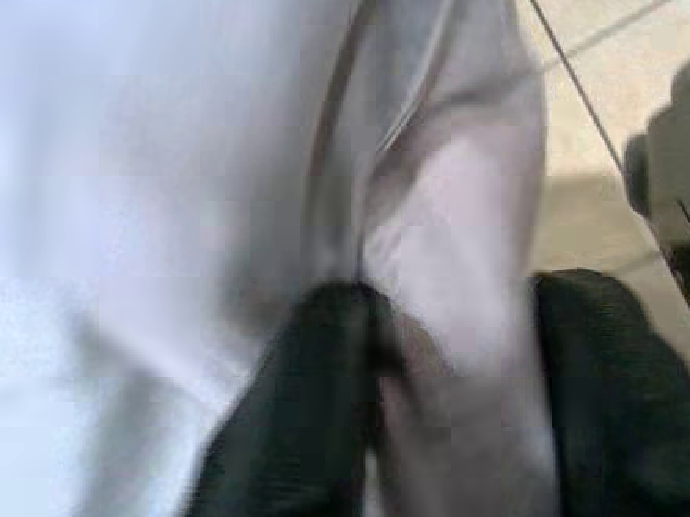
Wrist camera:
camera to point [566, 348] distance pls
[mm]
73 millimetres

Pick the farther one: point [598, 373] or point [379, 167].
Point [379, 167]

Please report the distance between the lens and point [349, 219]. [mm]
94 millimetres

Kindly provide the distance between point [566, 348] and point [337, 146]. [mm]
43 millimetres

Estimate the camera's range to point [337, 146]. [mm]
93 millimetres

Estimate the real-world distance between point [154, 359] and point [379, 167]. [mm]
43 millimetres

